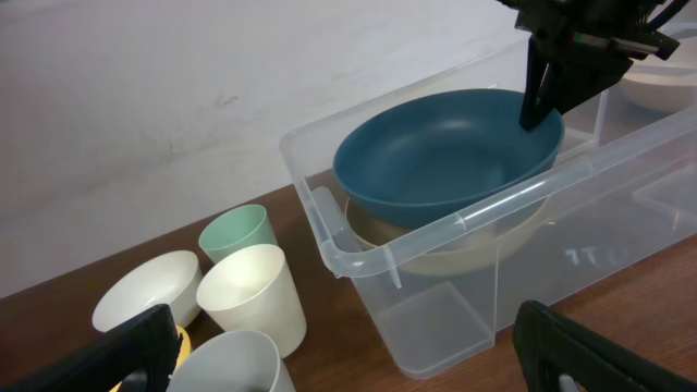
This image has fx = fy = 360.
Q1. What's the sideways correction so the jaws line up with the green cup? (Unit: millimeters)
A1. left 123

Q2. What lateral offset do the fingertips have to make up to be aligned with the container located at (613, 194)? (Unit: millimeters)
A2. right 175

Q3. Fingertips to the blue bowl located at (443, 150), what's the distance? (Unit: millimeters)
A3. 296

